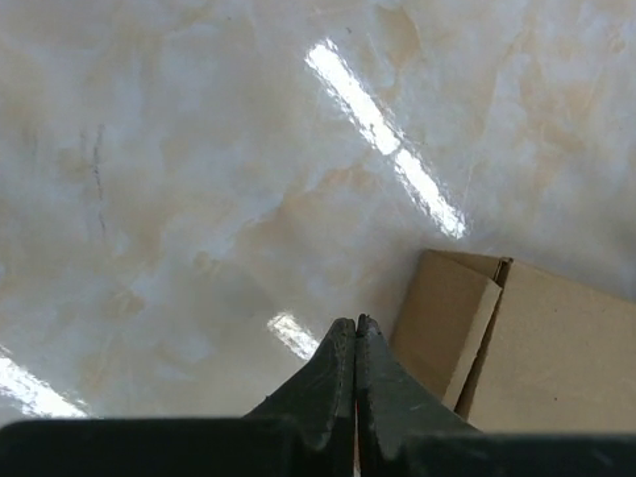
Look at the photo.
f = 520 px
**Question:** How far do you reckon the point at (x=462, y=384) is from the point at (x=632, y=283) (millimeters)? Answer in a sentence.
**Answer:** The distance of the point at (x=462, y=384) from the point at (x=632, y=283) is about 134 mm.

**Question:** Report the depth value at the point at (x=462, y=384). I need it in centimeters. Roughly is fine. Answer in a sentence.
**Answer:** The camera sees the point at (x=462, y=384) at a depth of 16 cm.

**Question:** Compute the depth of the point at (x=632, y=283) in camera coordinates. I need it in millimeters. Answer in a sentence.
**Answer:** In this image, the depth of the point at (x=632, y=283) is roughly 235 mm.

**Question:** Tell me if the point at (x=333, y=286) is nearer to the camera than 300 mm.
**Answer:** yes

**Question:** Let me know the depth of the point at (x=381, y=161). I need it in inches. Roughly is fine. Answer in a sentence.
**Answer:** In this image, the depth of the point at (x=381, y=161) is roughly 8 in.

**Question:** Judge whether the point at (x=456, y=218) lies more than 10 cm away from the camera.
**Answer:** yes

